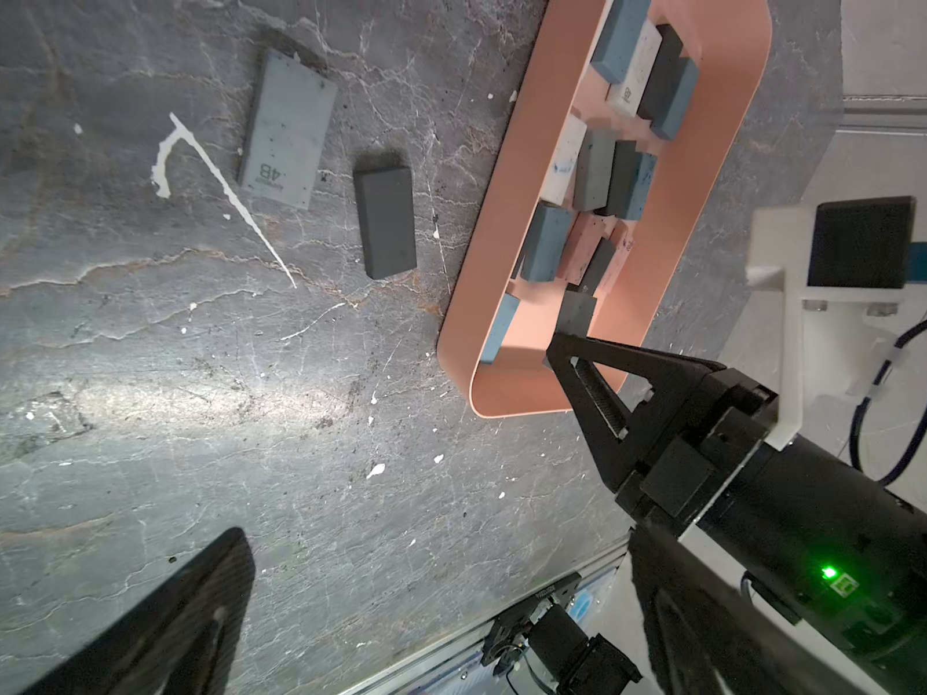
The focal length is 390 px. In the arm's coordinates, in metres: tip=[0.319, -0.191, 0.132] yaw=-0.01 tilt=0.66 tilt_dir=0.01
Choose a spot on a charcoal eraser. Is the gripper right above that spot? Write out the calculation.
Charcoal eraser: at (385, 222)
Spot straight below the gripper: (285, 356)
Gap right in the picture: about 0.051 m
Gap up in the picture: about 0.052 m
Picture right, in the arm's axes = (cos(yaw), sin(yaw)) = (cos(-0.01), sin(-0.01)) = (1.000, -0.010)
Picture up, in the arm's axes = (-sin(yaw), cos(yaw)) = (0.010, 1.000)
Move = gap right * picture right + gap up * picture up = 0.051 * (1.000, -0.010) + 0.052 * (0.010, 1.000) = (0.052, 0.051) m
Goal = tip + move = (0.319, -0.191) + (0.052, 0.051) = (0.371, -0.140) m
Distance to move = sqrt(0.052^2 + 0.051^2) = 0.073 m
Lined up (within 0.02 m)? 0.073 >= 0.02, so no
